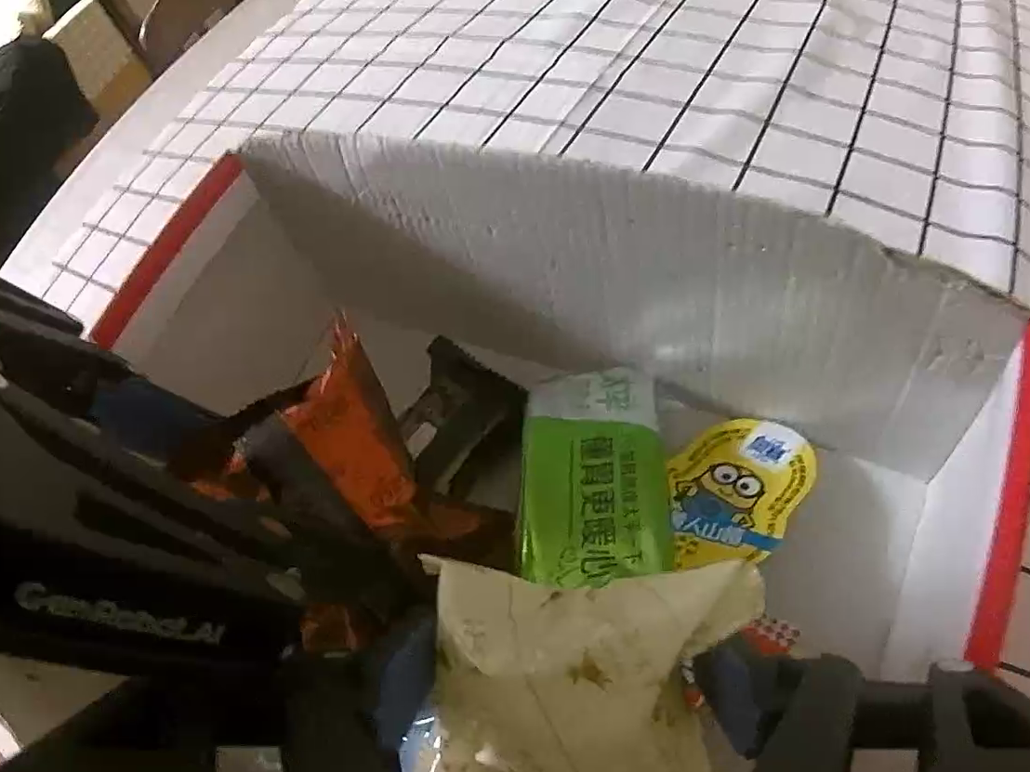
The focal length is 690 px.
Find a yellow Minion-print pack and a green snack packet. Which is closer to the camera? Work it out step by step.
Yellow Minion-print pack: at (741, 489), depth ~ 22.7 cm
Green snack packet: at (592, 499), depth ~ 20.5 cm
Comparison: 20.5 < 22.7
Answer: green snack packet
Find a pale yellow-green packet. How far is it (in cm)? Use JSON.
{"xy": [583, 683], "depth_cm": 11.5}
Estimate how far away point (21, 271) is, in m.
0.411
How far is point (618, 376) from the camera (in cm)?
24.5
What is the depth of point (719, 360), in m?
0.231
